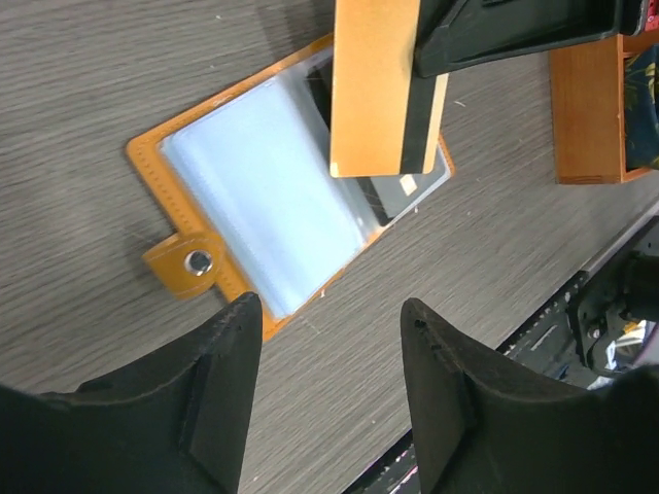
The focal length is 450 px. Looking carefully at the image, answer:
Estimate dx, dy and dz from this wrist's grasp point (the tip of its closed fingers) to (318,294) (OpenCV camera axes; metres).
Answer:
(-0.005, 0.006, 0.081)

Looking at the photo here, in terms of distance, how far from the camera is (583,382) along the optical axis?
40.1cm

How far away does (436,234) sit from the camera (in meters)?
0.278

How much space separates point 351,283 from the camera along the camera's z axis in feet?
0.797

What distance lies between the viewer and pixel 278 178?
0.667ft

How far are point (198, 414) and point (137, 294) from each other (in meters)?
0.116

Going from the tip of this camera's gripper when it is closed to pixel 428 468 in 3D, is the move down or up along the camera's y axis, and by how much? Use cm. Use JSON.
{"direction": "down", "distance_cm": 3.1}

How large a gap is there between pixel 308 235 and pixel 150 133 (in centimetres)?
8.1

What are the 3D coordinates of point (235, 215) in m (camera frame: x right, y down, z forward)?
(-0.041, -0.014, 0.195)

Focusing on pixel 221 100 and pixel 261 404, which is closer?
pixel 221 100

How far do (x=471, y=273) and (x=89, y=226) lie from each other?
0.231 m

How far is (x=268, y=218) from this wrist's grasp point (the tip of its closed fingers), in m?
0.068

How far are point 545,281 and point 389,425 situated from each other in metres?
0.184

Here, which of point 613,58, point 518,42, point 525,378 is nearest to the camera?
point 525,378

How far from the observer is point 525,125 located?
32.3 centimetres

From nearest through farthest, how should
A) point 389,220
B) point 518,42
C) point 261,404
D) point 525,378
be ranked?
point 525,378 < point 518,42 < point 261,404 < point 389,220

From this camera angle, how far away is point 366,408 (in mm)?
257

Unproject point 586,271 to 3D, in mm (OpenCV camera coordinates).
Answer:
(232, 22, 396)

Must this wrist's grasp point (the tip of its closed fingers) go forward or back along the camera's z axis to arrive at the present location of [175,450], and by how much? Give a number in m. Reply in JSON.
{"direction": "back", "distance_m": 0.080}

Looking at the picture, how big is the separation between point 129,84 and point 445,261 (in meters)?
0.203

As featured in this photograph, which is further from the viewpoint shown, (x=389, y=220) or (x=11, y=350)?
(x=389, y=220)

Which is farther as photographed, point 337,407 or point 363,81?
point 337,407

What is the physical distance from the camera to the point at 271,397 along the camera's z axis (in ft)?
0.723

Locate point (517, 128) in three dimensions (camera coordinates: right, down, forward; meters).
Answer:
(0.135, -0.086, 0.318)

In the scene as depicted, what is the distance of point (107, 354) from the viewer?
0.577 ft

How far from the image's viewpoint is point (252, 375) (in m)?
0.129

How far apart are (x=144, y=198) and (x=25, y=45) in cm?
6.3
